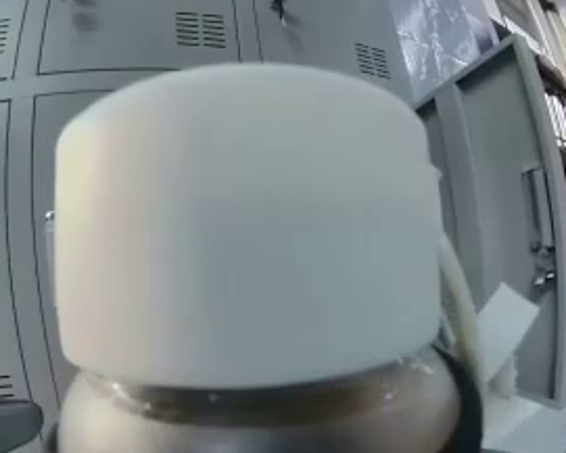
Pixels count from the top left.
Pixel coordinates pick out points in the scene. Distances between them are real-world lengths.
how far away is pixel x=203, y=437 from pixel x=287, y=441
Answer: 18 mm
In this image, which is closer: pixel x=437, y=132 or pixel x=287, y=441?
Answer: Pixel x=287, y=441 is nearer the lens.
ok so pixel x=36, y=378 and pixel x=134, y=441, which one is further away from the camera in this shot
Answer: I think pixel x=36, y=378.
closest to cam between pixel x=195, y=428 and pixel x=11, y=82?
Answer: Pixel x=195, y=428 is nearer.
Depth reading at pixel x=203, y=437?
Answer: 55 mm.
